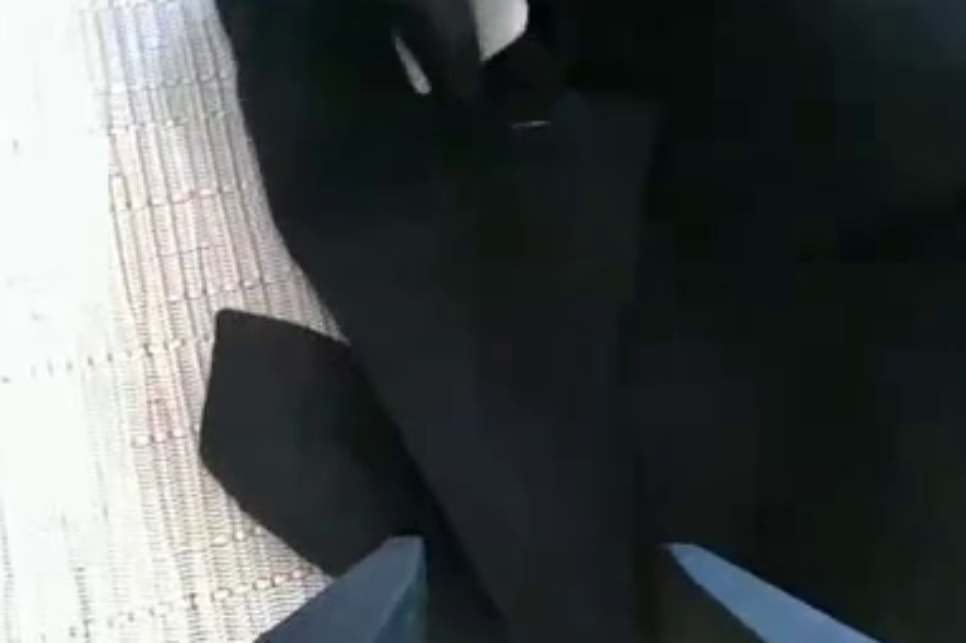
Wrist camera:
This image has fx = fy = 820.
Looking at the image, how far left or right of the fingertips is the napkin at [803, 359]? I'd say 52 millimetres right.
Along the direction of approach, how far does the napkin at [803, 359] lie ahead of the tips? Approx. 55 millimetres.
